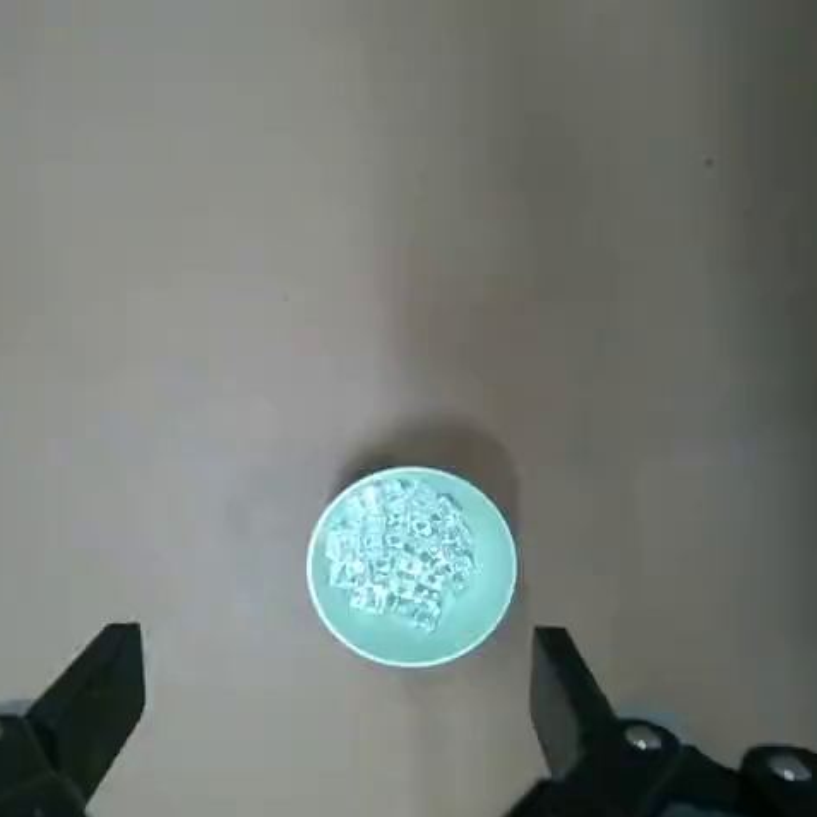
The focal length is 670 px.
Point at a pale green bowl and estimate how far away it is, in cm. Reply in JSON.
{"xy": [375, 638], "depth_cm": 45.2}
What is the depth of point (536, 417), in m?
0.467
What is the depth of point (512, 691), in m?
0.494
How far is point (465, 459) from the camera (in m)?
0.472
